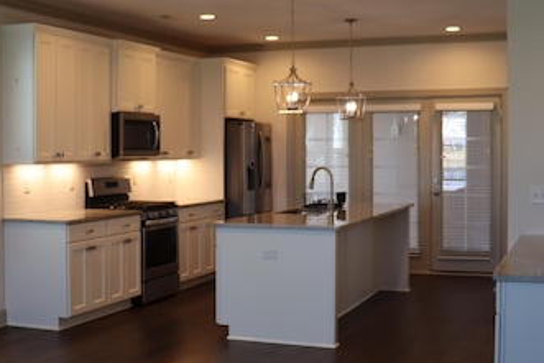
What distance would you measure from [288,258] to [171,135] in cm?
311

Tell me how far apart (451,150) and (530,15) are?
166 inches

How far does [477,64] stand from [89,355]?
5.53 meters

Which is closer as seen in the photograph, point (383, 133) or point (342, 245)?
point (342, 245)

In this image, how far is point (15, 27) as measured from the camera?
6629mm

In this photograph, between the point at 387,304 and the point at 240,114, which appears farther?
the point at 240,114

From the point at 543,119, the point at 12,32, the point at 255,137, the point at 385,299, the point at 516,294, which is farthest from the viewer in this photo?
the point at 255,137

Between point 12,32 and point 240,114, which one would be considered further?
point 240,114

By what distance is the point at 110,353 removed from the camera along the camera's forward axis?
585 centimetres

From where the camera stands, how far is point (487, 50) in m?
9.28

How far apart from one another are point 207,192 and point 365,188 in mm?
1813

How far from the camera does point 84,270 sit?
671 cm

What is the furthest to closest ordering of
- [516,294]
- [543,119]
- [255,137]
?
[255,137] > [543,119] > [516,294]

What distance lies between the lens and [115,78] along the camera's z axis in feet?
25.4

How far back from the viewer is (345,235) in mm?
7122

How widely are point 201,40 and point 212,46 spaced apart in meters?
0.52

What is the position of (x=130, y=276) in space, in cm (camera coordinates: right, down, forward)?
(-124, 84, 743)

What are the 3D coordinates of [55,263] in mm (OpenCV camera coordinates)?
(-1692, 641, 6558)

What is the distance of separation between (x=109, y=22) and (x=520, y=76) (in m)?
4.30

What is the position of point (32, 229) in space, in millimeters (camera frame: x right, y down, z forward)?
(-1900, 378, 6648)

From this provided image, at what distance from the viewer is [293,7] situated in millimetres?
7422

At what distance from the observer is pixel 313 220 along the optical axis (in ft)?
21.2

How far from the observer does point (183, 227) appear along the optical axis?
834 cm
